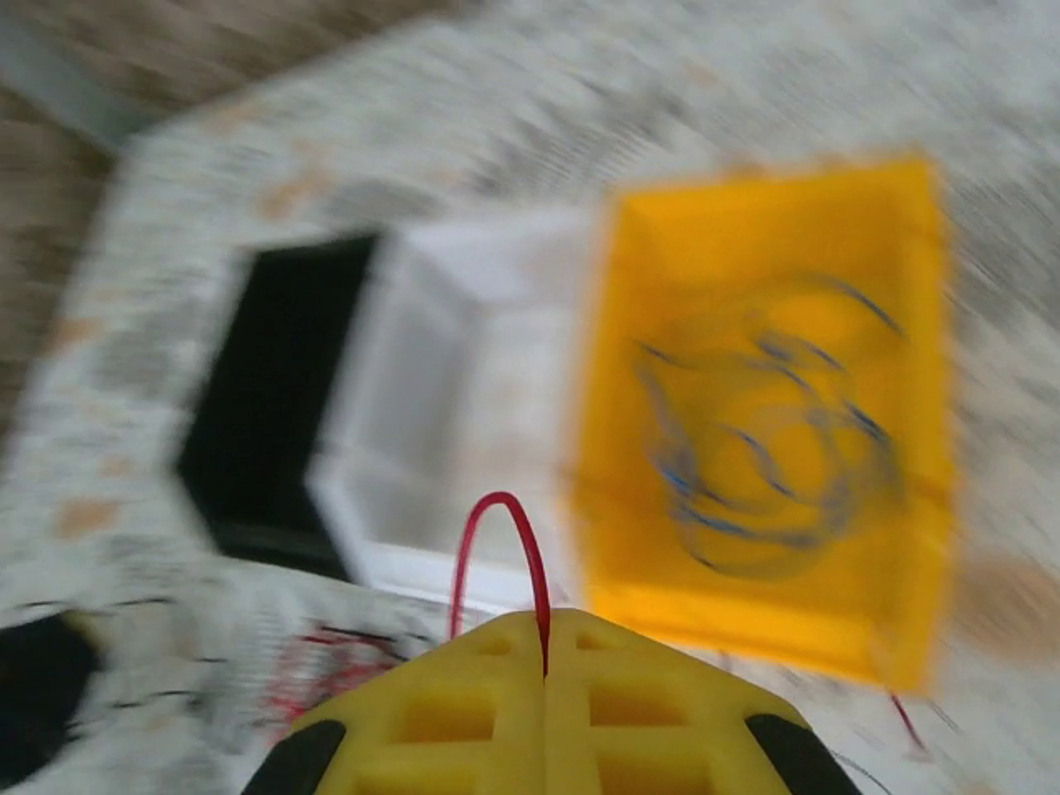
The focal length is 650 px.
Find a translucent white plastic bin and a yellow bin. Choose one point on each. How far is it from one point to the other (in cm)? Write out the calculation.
Translucent white plastic bin: at (451, 409), depth ~ 36.4 cm
Yellow bin: at (767, 343), depth ~ 30.2 cm
Offset across the image ~ 15.9 cm
Depth offset = 36.4 - 30.2 = 6.2 cm
Total distance = sqrt(offset across the image**2 + depth offset**2) = sqrt(15.9**2 + 6.2**2) = 17.1 cm
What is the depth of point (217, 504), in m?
0.370
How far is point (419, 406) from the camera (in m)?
0.339
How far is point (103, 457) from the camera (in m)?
0.527
